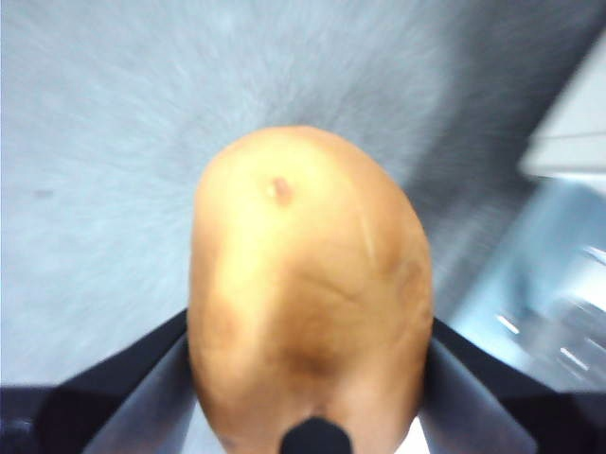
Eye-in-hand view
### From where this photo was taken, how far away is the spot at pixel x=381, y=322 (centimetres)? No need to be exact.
8

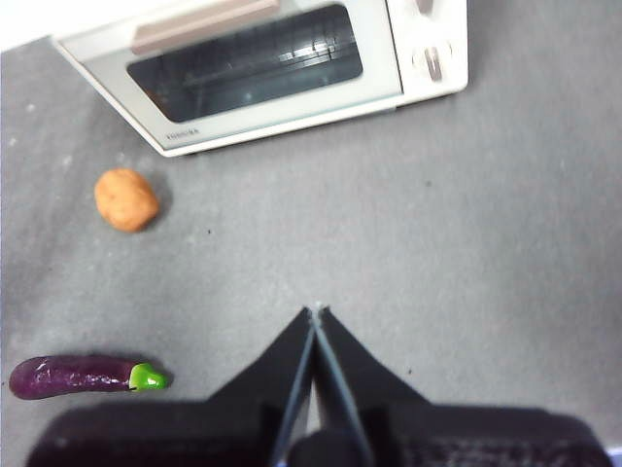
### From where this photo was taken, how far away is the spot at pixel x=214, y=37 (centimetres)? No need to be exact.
40

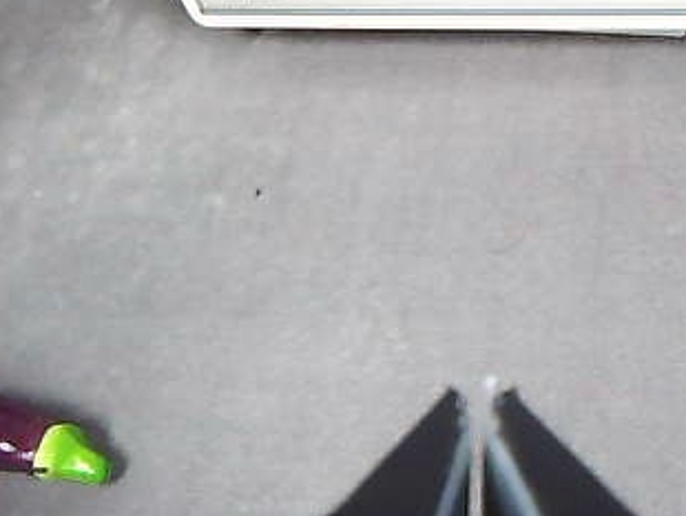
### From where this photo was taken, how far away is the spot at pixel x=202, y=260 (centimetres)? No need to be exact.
54

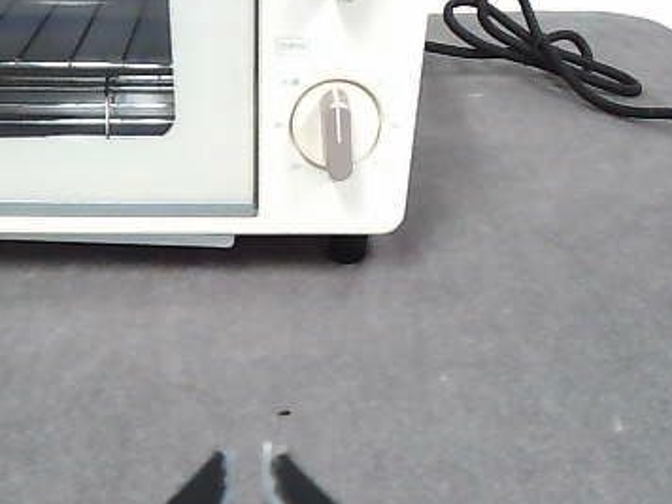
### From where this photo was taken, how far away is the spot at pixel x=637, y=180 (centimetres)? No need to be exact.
51

